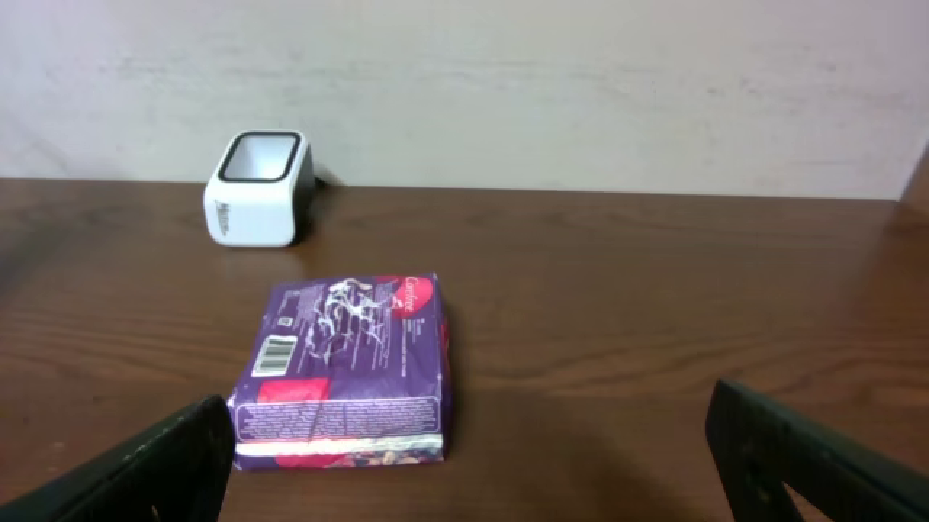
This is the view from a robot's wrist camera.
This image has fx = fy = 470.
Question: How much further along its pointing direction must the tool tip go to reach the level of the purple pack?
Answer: ~119 mm

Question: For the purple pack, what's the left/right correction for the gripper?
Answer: left by 63 mm

